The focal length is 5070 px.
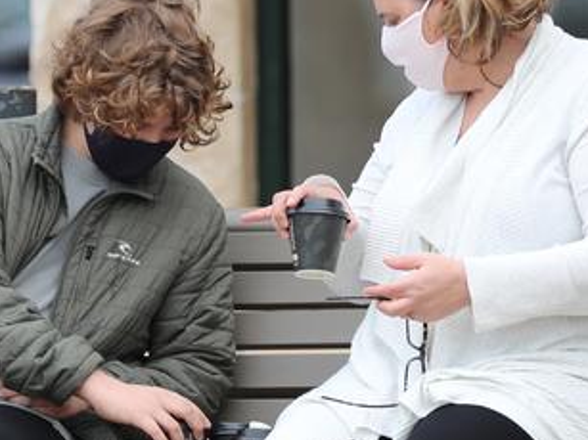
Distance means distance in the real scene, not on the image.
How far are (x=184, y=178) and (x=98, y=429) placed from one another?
1.80ft

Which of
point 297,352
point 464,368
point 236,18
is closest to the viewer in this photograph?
point 464,368

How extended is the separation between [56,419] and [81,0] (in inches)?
157

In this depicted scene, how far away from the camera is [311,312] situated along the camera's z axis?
27.7ft

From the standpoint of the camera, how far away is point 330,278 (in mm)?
7254

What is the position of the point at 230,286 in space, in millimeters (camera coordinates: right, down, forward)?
(-102, 107, 8210)

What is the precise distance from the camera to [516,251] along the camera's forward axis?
7146 millimetres

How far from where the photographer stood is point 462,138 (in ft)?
24.2

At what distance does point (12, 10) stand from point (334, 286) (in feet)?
18.8

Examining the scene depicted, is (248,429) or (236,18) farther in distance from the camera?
(236,18)

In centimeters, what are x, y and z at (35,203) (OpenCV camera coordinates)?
(-40, -3, 792)

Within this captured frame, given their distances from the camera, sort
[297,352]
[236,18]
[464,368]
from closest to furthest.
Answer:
[464,368]
[297,352]
[236,18]

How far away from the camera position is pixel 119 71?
7.66 meters

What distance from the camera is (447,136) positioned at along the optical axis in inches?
296

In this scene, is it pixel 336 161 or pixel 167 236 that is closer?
pixel 167 236

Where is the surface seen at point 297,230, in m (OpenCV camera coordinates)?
(0.01, 0.01, 7.11)

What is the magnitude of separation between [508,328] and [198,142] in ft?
3.02

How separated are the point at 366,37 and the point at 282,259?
354cm

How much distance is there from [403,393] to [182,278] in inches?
35.0

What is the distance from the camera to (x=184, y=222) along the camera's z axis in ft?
26.3

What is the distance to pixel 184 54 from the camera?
772 cm

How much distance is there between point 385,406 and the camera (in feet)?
23.7
